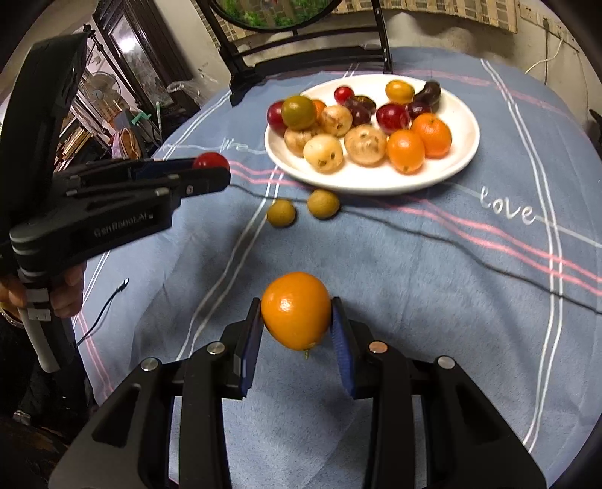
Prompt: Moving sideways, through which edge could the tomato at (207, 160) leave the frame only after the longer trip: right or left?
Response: Right.

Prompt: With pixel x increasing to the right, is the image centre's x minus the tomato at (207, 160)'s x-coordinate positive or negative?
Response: Positive.

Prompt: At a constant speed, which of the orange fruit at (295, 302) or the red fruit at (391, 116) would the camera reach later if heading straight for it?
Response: The red fruit.

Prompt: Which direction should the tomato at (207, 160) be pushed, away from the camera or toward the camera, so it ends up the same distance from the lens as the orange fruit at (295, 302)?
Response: Toward the camera.

